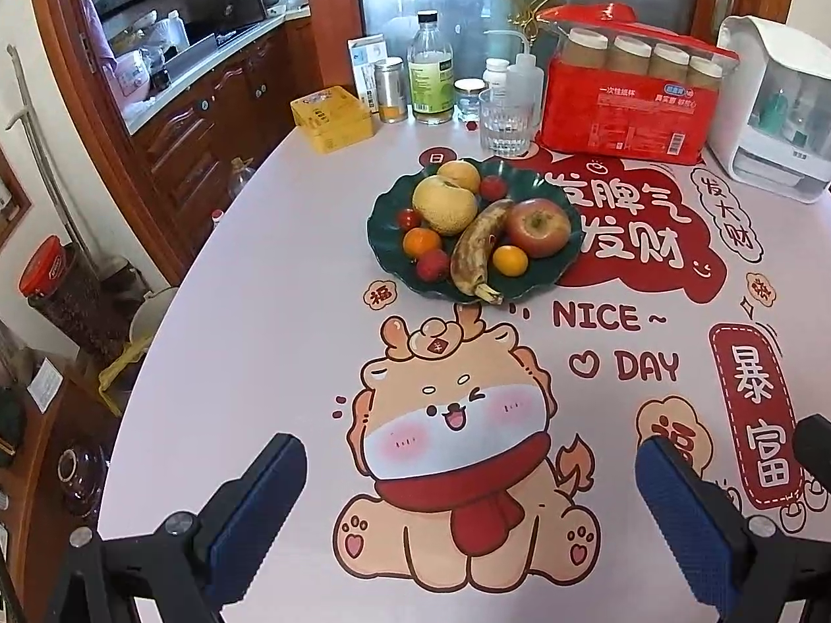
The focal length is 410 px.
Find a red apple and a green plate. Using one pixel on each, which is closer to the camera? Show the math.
Red apple: at (536, 224), depth ≈ 40.1 cm
Green plate: at (525, 183), depth ≈ 49.5 cm
Comparison: 40.1 < 49.5
Answer: red apple
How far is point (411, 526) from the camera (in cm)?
28.6
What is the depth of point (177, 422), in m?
0.33
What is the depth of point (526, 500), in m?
0.30
